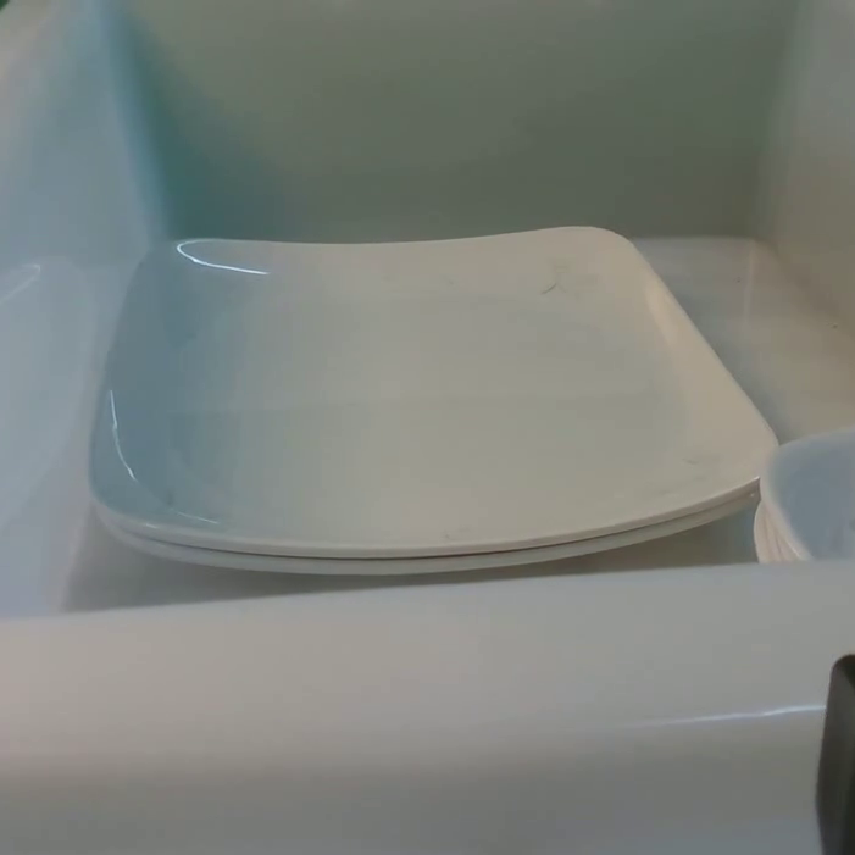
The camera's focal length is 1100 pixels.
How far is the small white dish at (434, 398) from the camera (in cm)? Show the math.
True size ≈ 25.1 cm
Opposite edges: (100, 406), (737, 385)
Size in pixels = sqrt((737 - 100)^2 + (406 - 385)^2) = 637 px
Depth = focal length * true size / size in pixels = 1100 * 25.1 / 637 = 43.3 cm
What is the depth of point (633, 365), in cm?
48.0
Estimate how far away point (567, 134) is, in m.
0.576
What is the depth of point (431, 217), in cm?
58.9
